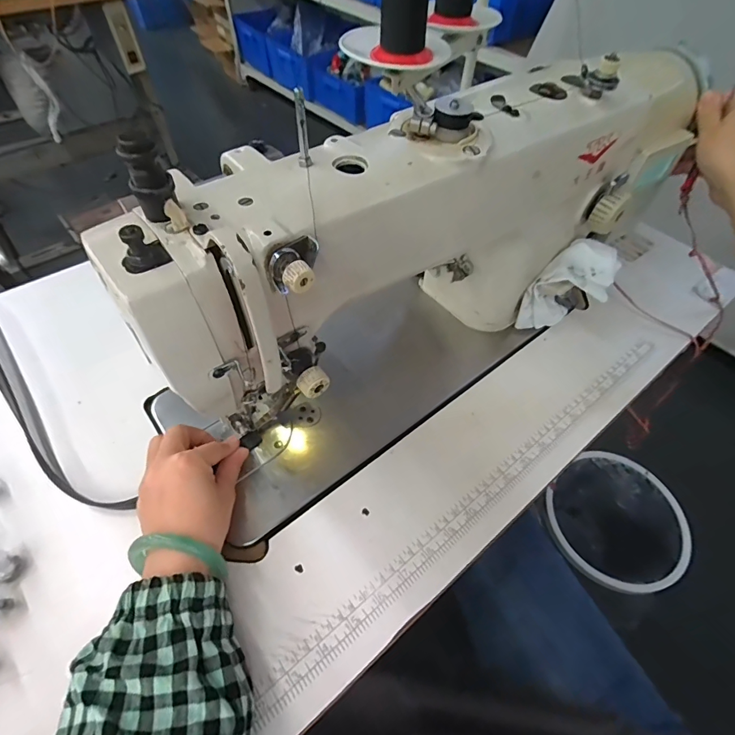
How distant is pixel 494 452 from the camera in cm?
38.4

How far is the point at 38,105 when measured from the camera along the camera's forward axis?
1157 millimetres

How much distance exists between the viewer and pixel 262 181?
0.233 meters

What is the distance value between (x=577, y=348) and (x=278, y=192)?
392 mm

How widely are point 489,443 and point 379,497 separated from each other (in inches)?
4.59

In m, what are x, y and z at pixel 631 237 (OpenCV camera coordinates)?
(0.356, -0.175, 0.561)

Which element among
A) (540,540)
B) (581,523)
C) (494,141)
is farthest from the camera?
(581,523)

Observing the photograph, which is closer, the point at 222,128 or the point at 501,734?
the point at 501,734

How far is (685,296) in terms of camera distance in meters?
0.533

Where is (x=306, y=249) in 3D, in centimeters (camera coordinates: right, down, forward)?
(-3.2, -6.2, 21.8)

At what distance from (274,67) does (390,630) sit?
2.231 m

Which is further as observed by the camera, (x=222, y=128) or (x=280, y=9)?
(x=222, y=128)

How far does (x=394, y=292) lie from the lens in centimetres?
48.9

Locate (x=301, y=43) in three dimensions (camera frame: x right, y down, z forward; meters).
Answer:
(-0.287, -1.404, 1.796)

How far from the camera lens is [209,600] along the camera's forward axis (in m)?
0.261

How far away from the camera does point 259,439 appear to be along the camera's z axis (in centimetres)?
37.9

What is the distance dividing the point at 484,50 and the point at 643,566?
136.1cm

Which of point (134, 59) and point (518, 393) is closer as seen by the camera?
point (518, 393)

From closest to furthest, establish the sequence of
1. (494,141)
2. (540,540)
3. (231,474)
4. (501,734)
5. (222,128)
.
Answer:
(494,141) → (231,474) → (501,734) → (540,540) → (222,128)

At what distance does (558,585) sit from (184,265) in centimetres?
52.0

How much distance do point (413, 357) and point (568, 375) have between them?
16.3 cm

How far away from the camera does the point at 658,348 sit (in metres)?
0.451

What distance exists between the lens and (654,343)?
0.460m
